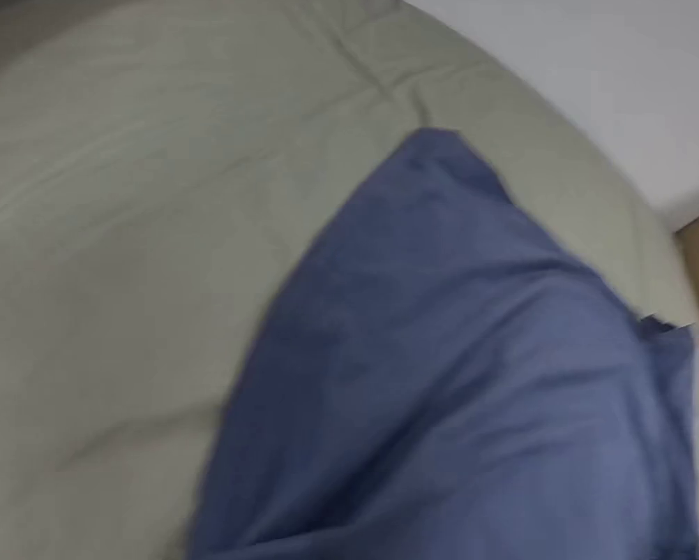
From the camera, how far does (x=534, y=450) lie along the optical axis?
0.828 feet

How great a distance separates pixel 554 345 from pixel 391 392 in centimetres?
18.3

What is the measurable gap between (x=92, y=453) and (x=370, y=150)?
0.334 metres

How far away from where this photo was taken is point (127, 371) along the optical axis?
0.185 metres

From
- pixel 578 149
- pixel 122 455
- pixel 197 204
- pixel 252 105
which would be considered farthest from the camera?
pixel 578 149

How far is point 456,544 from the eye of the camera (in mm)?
188

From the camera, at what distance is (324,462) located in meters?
0.191

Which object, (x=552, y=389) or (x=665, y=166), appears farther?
(x=665, y=166)

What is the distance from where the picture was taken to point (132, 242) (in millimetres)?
228

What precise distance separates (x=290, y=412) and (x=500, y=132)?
0.548 metres

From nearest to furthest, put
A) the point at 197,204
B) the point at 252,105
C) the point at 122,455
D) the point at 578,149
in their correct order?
the point at 122,455 < the point at 197,204 < the point at 252,105 < the point at 578,149

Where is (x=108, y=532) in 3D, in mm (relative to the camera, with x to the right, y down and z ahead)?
(-118, 104, 137)

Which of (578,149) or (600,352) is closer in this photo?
(600,352)

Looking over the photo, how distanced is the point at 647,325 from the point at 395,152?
0.416 meters

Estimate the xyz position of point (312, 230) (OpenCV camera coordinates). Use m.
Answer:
(-0.027, -0.036, 0.290)

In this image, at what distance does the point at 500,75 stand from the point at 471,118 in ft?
1.219

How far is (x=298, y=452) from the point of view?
0.625ft

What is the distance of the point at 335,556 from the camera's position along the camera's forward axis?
164 mm

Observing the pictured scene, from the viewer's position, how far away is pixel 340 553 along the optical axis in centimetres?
16.5

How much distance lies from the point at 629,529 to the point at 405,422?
0.892ft

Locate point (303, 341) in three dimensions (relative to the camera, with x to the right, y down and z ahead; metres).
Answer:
(-0.028, 0.035, 0.232)

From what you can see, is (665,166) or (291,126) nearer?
(291,126)

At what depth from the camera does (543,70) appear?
2.890 feet
